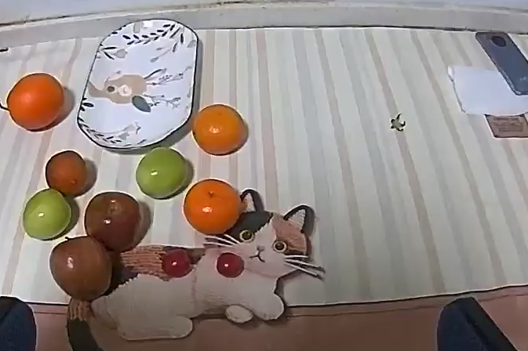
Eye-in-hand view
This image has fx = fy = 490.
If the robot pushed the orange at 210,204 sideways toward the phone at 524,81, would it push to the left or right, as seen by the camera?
right

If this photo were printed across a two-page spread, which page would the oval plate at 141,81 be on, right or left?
left

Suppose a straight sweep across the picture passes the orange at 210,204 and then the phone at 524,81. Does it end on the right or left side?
right

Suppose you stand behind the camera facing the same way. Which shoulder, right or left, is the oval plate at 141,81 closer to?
left

